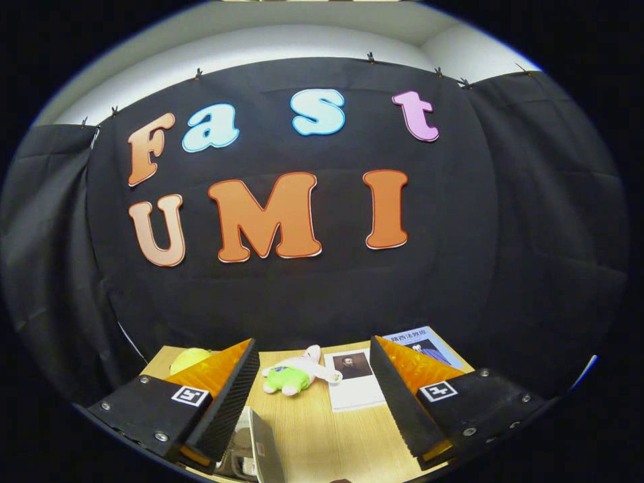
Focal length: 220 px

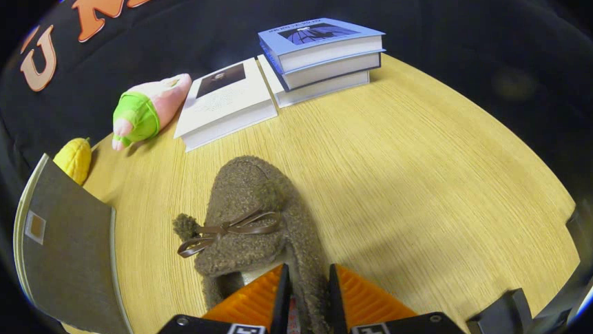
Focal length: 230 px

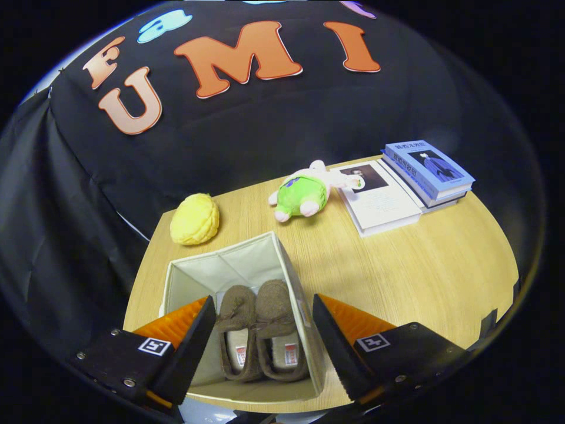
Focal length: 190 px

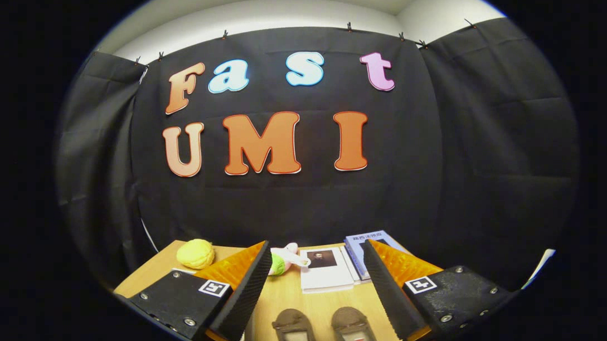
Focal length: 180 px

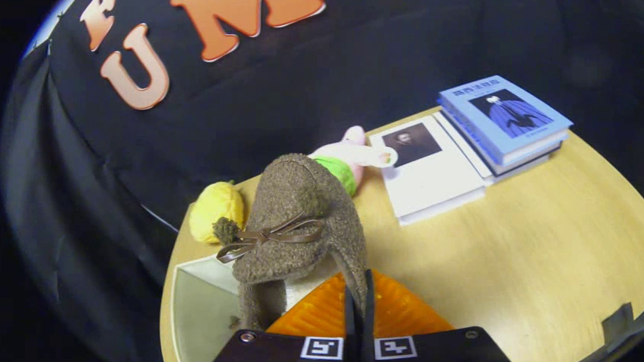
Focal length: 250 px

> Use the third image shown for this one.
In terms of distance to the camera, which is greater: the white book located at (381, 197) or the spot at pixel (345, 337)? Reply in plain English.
The white book located at (381, 197) sits farther back.
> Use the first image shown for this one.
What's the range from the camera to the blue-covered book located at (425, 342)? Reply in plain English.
That's 53 cm.
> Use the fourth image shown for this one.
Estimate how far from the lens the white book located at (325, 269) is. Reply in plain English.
Its depth is about 52 cm.
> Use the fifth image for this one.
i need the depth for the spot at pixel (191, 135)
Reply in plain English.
It's roughly 78 cm from the lens.
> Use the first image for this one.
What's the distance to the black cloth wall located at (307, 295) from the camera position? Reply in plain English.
It's 77 cm away.
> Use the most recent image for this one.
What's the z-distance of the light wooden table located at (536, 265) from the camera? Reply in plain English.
24 cm.
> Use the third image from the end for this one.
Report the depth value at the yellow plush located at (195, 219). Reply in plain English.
The yellow plush located at (195, 219) sits about 50 cm away.
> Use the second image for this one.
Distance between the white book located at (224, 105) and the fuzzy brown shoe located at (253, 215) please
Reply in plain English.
About 25 cm, straight-line.
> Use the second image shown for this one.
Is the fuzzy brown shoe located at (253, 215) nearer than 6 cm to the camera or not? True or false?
False
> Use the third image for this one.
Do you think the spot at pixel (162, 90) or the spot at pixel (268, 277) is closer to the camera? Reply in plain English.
The spot at pixel (268, 277) is nearer the lens.
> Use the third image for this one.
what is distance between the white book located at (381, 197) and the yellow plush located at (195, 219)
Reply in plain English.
~50 cm
